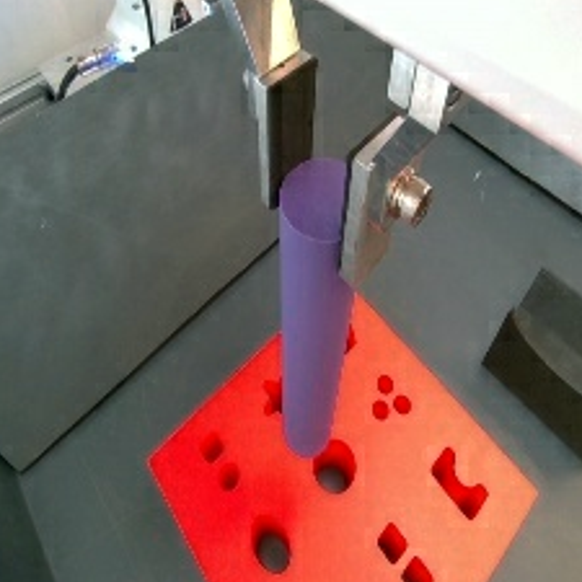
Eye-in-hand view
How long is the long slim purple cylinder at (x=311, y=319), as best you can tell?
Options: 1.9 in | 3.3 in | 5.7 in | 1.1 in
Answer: 5.7 in
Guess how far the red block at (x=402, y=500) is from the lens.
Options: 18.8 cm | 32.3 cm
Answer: 32.3 cm
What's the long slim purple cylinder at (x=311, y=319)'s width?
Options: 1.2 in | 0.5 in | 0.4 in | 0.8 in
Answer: 1.2 in
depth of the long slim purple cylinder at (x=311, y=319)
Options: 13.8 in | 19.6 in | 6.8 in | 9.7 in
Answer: 6.8 in
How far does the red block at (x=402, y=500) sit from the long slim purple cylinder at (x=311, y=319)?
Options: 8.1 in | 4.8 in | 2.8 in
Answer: 8.1 in
